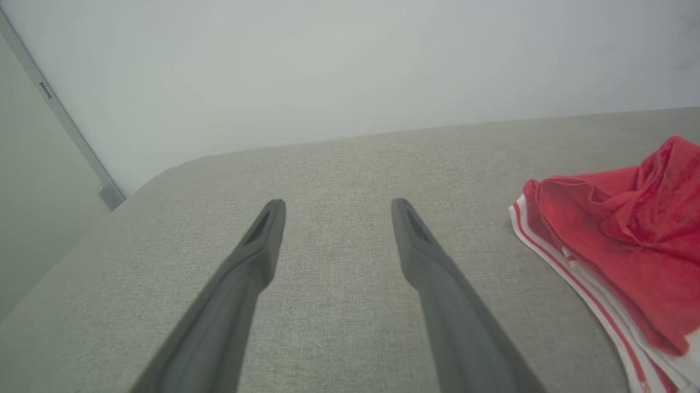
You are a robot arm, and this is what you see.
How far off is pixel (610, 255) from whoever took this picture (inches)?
I'd estimate 7 inches.
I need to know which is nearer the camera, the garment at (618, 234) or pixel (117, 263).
The garment at (618, 234) sits closer.
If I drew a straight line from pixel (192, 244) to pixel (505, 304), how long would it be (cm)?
Just about 29 centimetres.
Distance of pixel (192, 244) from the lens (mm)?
272 millimetres from the camera.
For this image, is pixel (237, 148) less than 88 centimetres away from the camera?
yes
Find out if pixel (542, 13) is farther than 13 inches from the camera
yes
